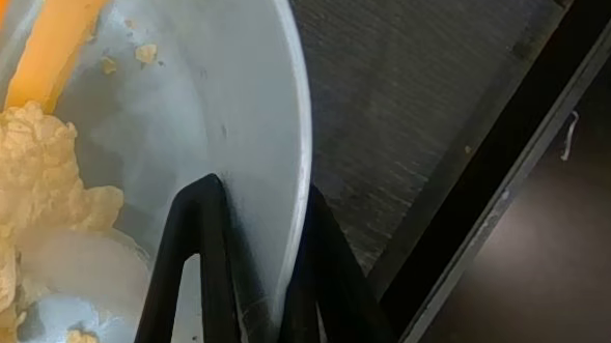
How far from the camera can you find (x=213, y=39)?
120mm

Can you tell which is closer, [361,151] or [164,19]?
[164,19]

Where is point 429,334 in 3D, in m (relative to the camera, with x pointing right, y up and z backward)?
(0.032, -0.042, -0.178)

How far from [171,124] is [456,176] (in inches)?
2.79

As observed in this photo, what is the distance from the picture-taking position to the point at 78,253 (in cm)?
13.0

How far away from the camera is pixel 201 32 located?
0.399 feet

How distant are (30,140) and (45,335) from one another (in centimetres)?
4.5

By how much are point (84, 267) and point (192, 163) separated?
0.102 ft

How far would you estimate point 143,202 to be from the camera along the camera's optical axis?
14.0 cm

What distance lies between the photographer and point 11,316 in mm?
128

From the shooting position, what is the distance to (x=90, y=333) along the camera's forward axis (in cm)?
14.1

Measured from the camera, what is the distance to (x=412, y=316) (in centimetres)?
17.4

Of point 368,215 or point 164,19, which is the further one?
point 368,215

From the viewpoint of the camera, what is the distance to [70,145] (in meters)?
0.128

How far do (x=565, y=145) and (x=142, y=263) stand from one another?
0.356 ft

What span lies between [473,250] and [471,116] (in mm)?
35

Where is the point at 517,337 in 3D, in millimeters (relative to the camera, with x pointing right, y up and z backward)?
(56, -45, -189)

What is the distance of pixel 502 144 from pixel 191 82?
7.9 centimetres

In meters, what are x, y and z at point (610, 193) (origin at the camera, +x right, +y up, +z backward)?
(0.078, -0.006, -0.188)

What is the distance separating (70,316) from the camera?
0.453ft
